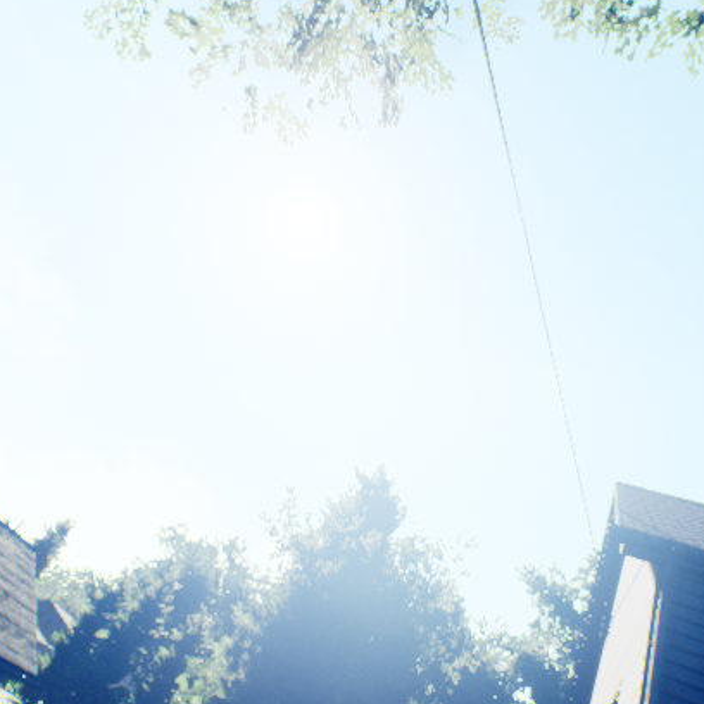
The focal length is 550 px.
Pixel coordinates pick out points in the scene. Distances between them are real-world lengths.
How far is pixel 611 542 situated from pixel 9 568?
14.7 metres

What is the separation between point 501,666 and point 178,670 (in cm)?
2794

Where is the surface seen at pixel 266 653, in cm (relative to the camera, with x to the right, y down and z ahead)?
(-511, 1842, 3293)

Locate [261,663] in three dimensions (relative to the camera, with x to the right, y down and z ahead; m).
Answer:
(-5.66, 19.87, 34.32)

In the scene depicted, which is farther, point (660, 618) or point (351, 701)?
point (351, 701)

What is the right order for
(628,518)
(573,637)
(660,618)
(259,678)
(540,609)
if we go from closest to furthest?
(660,618) → (628,518) → (259,678) → (573,637) → (540,609)

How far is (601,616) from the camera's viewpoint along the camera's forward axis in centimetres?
1283

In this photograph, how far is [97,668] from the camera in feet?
148

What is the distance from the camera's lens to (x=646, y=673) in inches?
218

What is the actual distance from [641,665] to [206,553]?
77.8 m

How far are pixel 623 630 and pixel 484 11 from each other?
44.7ft

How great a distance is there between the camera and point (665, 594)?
5869 millimetres

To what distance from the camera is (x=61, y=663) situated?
156 feet

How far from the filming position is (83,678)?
45632mm

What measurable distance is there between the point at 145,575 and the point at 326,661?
3896 cm

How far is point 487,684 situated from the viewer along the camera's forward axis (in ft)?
164

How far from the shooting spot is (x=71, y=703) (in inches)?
1713

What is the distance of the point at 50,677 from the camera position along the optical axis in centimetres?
4543

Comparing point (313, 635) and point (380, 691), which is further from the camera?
point (380, 691)

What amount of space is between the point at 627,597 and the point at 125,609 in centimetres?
7814

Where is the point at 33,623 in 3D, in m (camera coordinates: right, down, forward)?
(-7.80, 6.75, 13.59)

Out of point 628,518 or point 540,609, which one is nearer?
point 628,518

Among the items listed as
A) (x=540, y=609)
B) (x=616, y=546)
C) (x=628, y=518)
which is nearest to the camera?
(x=628, y=518)
